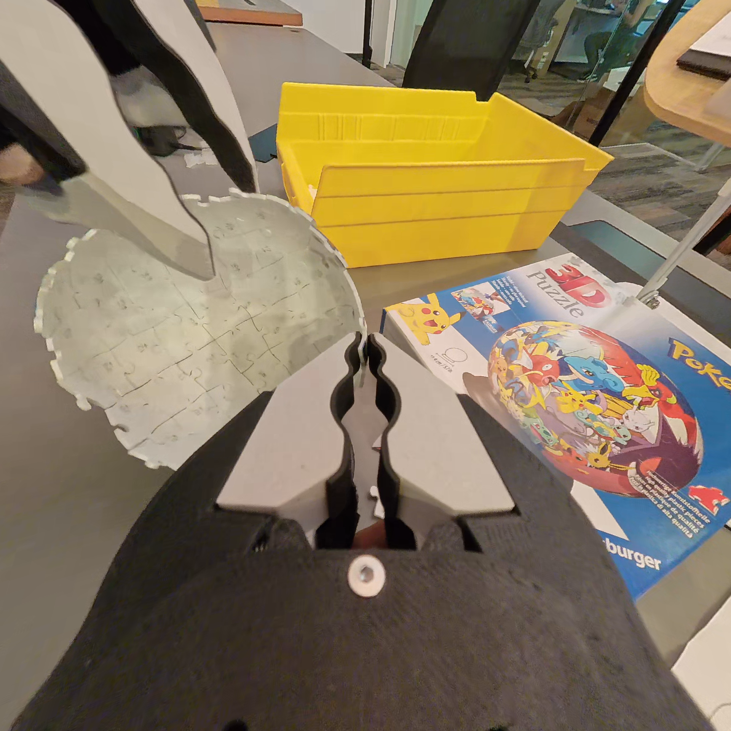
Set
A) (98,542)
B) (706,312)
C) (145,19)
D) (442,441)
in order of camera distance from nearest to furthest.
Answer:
(442,441), (145,19), (98,542), (706,312)

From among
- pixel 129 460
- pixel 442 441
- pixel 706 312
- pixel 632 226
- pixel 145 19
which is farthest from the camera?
pixel 632 226

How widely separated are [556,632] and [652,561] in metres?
0.140

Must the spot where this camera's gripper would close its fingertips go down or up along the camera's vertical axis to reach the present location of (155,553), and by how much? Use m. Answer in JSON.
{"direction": "down", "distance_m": 0.049}

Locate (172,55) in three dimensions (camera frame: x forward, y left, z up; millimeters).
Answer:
(116, 73, 117)

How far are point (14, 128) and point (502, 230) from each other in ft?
1.163

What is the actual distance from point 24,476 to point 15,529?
1.17 inches

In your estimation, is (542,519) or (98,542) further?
(98,542)

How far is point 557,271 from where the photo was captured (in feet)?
0.832

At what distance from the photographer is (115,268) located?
0.142m

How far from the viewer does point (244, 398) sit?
0.193 meters

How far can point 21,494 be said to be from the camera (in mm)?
168

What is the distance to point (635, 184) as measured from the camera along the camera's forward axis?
2391 millimetres

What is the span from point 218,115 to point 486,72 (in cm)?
109.6

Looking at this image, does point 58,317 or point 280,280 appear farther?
point 280,280

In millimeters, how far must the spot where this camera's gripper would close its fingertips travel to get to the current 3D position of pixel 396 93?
382

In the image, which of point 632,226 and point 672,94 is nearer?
point 672,94

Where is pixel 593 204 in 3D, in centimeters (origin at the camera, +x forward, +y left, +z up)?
(46.8, -34.8, 24.5)

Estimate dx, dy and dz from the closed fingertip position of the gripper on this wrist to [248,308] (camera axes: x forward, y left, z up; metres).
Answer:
(0.033, 0.071, 0.020)

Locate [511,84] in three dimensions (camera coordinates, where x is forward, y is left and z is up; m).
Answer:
(3.939, -1.880, 3.607)

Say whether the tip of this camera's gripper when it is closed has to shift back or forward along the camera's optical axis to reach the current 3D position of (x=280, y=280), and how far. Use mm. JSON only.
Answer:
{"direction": "forward", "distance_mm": 22}

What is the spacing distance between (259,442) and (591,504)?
0.158 meters

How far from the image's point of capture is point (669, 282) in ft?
1.176

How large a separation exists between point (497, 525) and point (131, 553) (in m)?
0.069

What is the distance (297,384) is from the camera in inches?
3.87

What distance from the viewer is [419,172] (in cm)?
24.4

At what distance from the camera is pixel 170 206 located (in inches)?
4.46
